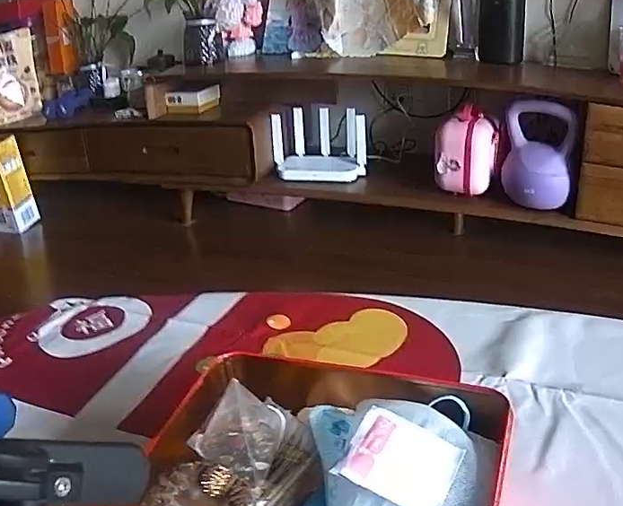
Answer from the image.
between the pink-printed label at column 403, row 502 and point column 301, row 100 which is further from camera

point column 301, row 100

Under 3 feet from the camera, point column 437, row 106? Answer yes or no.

no

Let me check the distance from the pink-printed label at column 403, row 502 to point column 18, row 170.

6.8 feet

